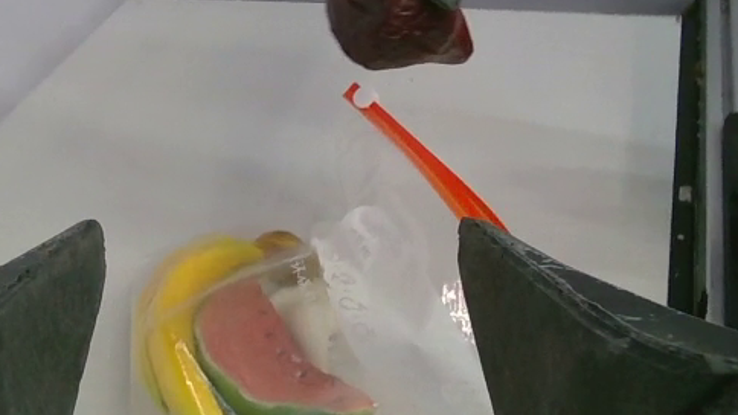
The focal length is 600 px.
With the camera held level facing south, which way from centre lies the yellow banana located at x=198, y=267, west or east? east
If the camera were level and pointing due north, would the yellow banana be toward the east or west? west
